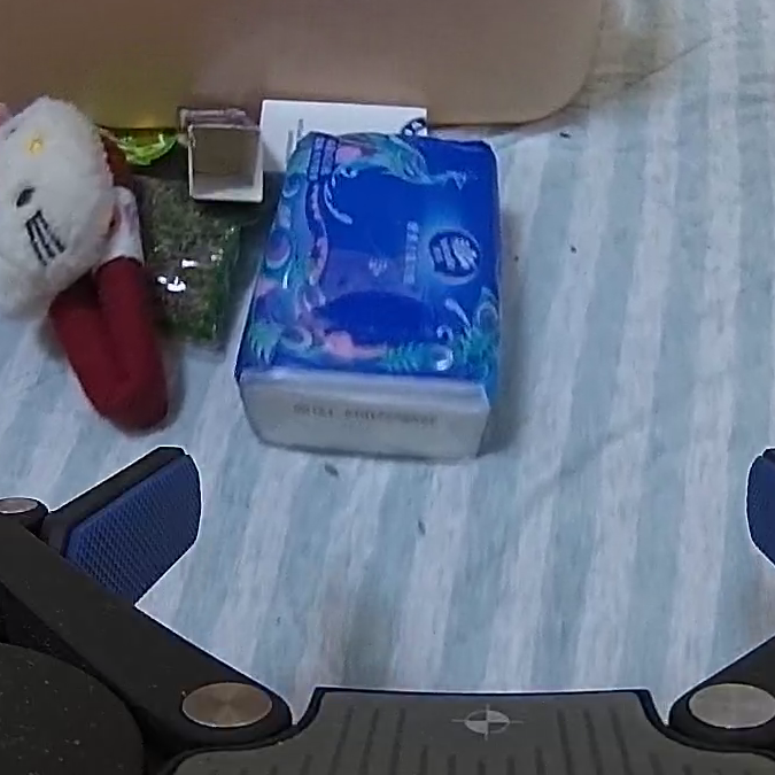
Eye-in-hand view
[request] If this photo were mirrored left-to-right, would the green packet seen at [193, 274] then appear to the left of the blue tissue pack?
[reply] No
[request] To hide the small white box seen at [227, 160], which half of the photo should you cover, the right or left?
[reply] Left
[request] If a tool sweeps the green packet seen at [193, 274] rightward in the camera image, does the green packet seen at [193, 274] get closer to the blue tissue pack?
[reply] Yes
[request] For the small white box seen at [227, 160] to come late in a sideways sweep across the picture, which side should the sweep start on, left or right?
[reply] Right
